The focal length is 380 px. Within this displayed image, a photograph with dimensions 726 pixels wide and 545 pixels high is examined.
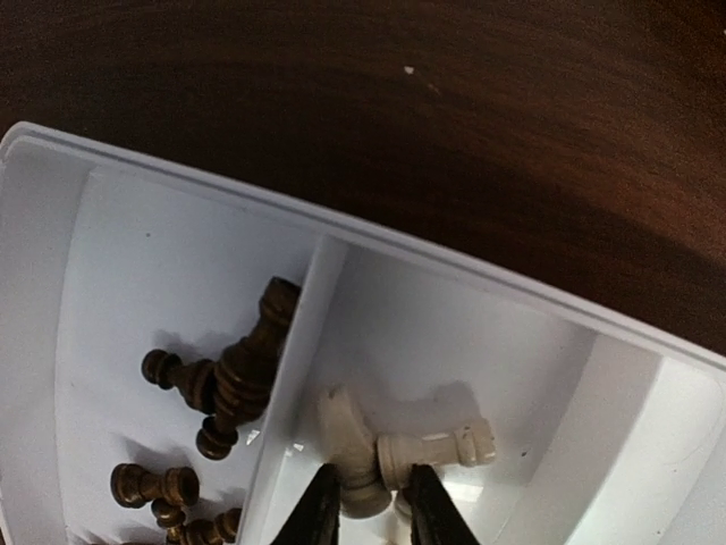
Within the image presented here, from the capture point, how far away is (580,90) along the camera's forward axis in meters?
0.097

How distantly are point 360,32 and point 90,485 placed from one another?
20.4cm

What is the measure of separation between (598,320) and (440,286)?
0.045 metres

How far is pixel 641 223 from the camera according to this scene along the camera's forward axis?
0.099 meters

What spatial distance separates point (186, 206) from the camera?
0.105 m

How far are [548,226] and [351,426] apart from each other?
7.9 cm

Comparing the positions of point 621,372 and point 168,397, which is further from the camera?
point 168,397

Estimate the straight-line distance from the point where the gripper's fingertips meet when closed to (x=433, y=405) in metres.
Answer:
0.027

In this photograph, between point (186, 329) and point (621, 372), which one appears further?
point (186, 329)

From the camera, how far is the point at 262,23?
4.03 inches

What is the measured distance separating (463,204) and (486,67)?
0.144 feet

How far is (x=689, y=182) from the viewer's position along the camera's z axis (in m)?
0.096

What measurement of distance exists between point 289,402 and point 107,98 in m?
0.128

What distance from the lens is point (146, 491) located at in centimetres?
10.3

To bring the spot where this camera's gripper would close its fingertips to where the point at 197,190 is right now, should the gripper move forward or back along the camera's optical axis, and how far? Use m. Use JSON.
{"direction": "back", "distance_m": 0.025}

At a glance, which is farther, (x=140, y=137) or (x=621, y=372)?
(x=140, y=137)

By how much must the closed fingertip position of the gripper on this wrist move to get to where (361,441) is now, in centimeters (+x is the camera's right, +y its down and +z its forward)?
(-0.4, -1.0, 0.5)

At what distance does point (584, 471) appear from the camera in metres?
0.081

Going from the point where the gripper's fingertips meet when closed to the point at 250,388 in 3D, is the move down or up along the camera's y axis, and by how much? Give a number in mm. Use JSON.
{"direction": "up", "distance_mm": 26}

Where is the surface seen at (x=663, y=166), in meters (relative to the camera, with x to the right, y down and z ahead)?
(0.095, -0.038, 0.097)

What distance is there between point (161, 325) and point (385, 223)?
3.03 inches

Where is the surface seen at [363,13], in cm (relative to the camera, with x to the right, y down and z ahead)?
(-0.3, -8.5, 10.0)

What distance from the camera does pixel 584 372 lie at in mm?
100

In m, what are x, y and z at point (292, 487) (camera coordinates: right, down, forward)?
(-0.026, 0.066, 0.110)

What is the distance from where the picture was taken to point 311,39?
0.102m
